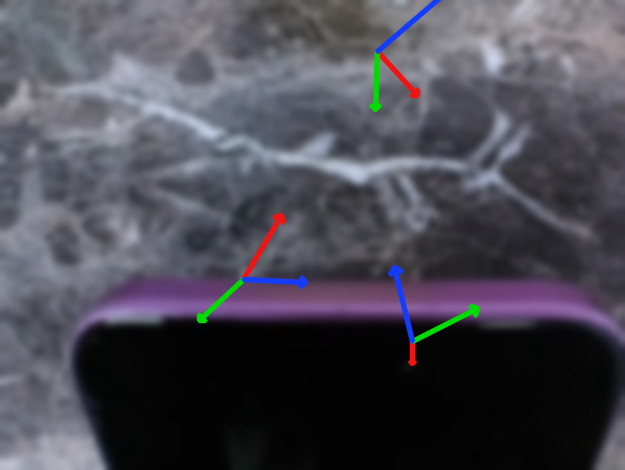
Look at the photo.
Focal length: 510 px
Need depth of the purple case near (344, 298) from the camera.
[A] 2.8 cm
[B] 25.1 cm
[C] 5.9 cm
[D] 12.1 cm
C
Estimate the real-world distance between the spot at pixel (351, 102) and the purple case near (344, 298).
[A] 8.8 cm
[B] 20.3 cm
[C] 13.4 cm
C
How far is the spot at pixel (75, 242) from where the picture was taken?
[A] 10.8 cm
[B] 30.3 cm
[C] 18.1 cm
C
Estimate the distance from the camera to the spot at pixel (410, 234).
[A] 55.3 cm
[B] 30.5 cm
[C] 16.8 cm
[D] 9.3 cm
C
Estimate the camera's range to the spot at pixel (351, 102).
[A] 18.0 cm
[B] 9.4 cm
A
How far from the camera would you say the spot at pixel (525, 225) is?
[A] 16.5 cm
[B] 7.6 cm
A
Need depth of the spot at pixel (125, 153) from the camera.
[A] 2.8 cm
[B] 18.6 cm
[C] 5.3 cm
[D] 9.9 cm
B
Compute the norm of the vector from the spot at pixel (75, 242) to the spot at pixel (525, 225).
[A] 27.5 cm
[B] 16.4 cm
B
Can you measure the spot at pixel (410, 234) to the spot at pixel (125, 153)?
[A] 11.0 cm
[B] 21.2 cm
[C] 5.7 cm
A
